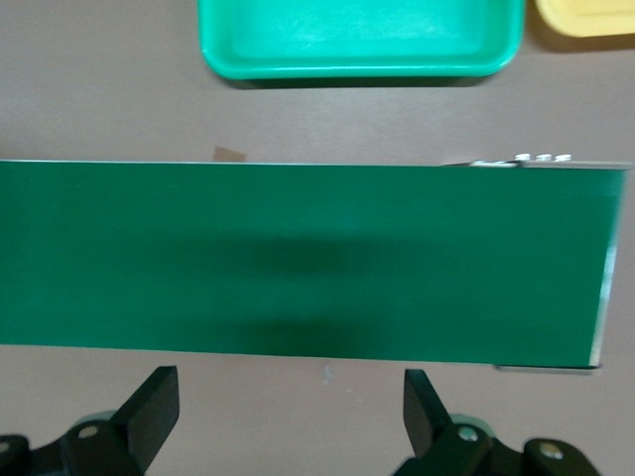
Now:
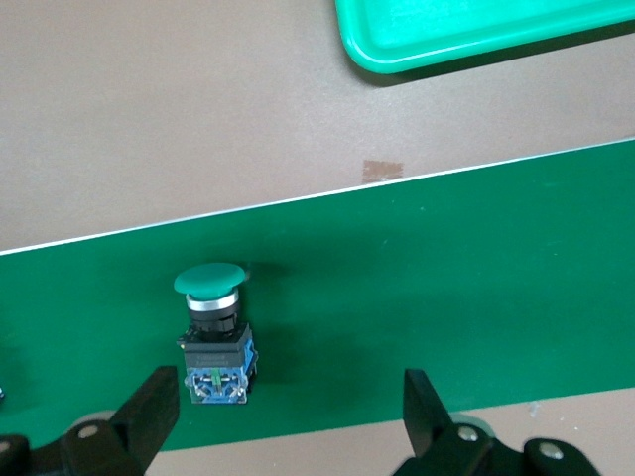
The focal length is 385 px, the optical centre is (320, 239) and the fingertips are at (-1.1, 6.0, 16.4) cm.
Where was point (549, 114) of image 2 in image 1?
[368, 135]
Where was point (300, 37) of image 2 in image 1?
[178, 35]
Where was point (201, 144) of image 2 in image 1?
[87, 105]
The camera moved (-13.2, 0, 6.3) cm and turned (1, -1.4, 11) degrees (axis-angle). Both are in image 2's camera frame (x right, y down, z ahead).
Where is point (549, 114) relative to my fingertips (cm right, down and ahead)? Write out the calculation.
In image 1: (368, 135)
Lens distortion: small
Corrected for the turn = (368, 135) rotated by (-1, 1.4, -11) degrees = (357, 134)
Parallax in x = 357 - 549 = -192 px
Pixels from centre = 357 - 320 = 37 px
Depth = (focal length * move right - pixels from centre * move ahead) / parallax = (385 * (-13.2) - 37 * 6.3) / (-192) = (-5082 - 233.1) / (-192) = -5315.1 / (-192) = 27.7 cm
Right of the camera: about 16.7 cm
Down from the camera: about -9.1 cm
From the fingertips = (right, down, depth) - fingertips = (16.7, -9.1, 27.7) - (-1.1, 6.0, 16.4) = (17.8, -15.1, 11.3) cm
Between the fingers? no
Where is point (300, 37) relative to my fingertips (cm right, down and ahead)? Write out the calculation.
In image 1: (178, 35)
Lens distortion: small
Corrected for the turn = (178, 35) rotated by (-1, 1.4, -11) degrees = (155, 75)
Parallax in x = 155 - 300 = -145 px
Pixels from centre = 155 - 320 = -165 px
Depth = (focal length * move right - pixels from centre * move ahead) / parallax = (385 * (-13.2) - (-165) * 6.3) / (-145) = (-5082 - (-1039.5)) / (-145) = -4042.5 / (-145) = 27.9 cm
Right of the camera: about -1.5 cm
Down from the camera: about -14.8 cm
From the fingertips = (right, down, depth) - fingertips = (-1.5, -14.8, 27.9) - (-1.1, 6.0, 16.4) = (-0.4, -20.8, 11.5) cm
Between the fingers? no
